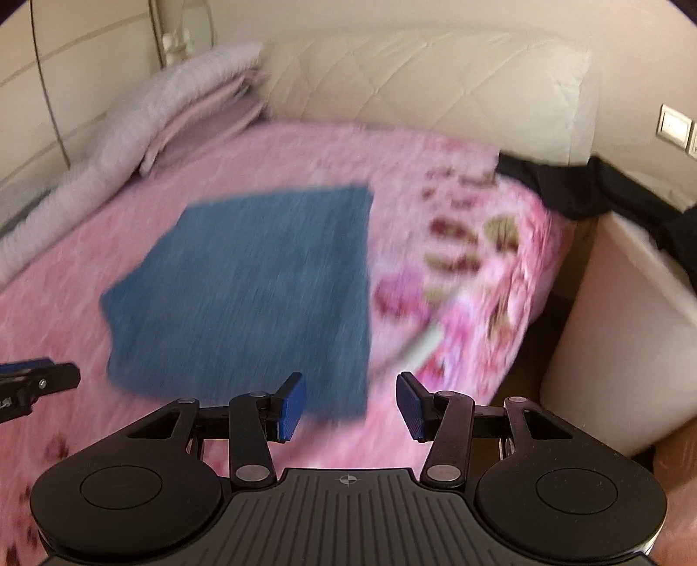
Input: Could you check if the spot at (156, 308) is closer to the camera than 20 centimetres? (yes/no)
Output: no
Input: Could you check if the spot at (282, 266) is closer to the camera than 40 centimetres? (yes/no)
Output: yes
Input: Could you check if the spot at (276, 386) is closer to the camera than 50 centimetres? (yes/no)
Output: yes
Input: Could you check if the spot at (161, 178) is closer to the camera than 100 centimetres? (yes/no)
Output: yes
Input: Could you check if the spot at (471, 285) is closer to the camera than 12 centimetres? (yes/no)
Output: no
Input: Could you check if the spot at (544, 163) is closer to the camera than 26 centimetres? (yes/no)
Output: no
